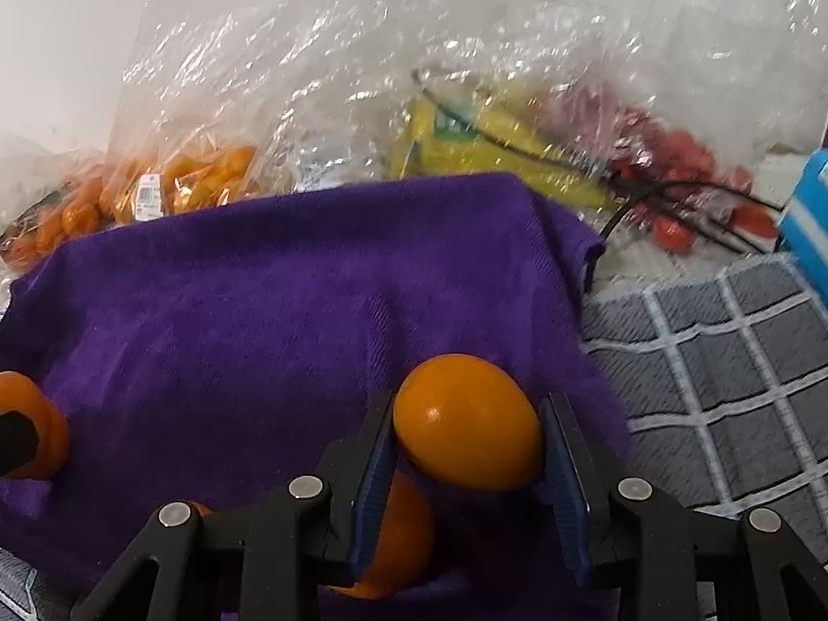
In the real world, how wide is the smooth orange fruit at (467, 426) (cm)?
About 3.5 centimeters, judging by the image.
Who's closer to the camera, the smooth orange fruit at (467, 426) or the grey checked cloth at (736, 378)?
The smooth orange fruit is nearer.
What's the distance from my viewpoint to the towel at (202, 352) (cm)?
Approximately 19.0 centimeters.
